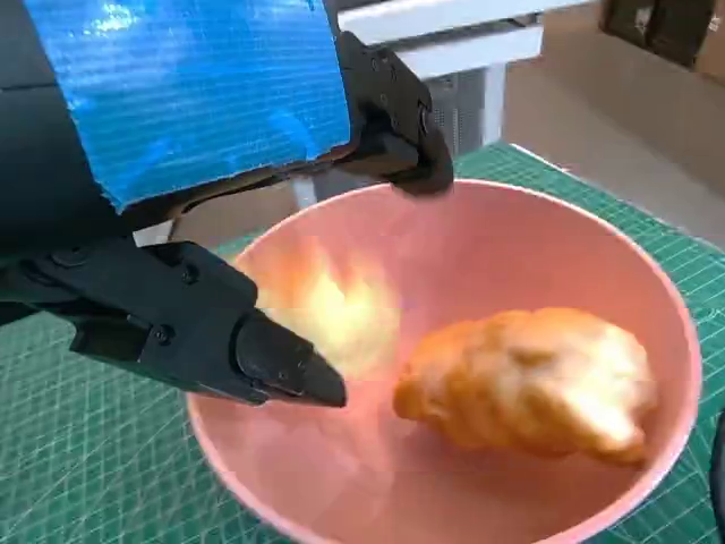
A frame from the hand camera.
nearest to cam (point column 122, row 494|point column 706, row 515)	point column 706, row 515
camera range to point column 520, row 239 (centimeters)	23.0
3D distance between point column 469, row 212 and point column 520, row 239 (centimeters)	3.1
